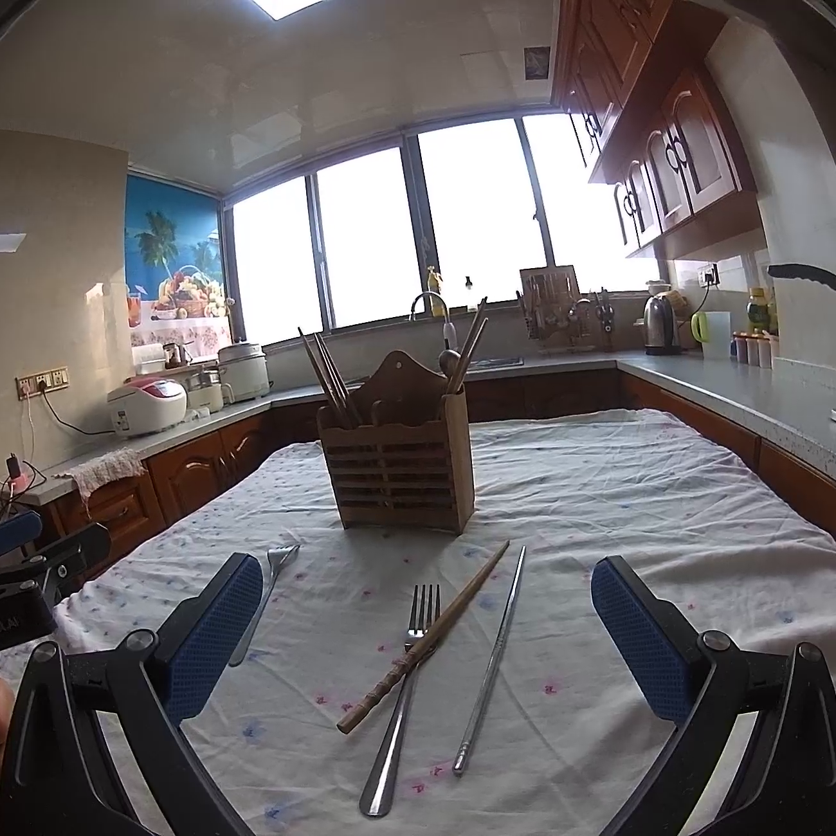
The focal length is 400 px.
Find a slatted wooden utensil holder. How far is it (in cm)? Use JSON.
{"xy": [403, 468], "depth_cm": 39.4}
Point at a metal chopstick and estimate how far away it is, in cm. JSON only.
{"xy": [460, 761], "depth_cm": 14.6}
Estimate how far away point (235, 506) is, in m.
0.551
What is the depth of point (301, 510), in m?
0.508
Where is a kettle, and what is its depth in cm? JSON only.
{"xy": [660, 323], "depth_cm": 124.4}
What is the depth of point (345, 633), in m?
0.262
